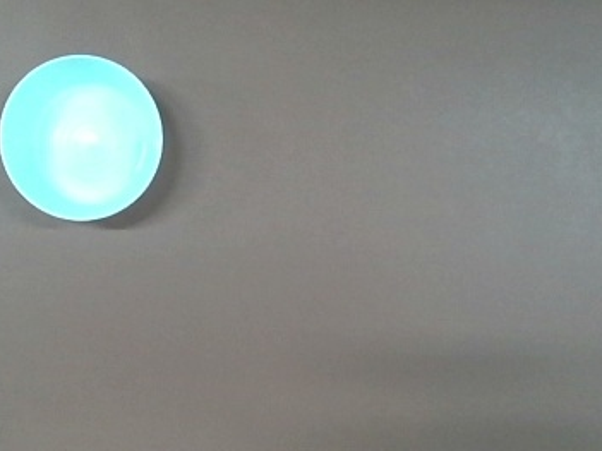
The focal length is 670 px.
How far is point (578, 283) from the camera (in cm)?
53.0
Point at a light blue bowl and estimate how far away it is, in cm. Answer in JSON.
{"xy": [79, 127], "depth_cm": 51.9}
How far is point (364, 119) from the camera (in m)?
0.522
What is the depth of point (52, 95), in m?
0.509
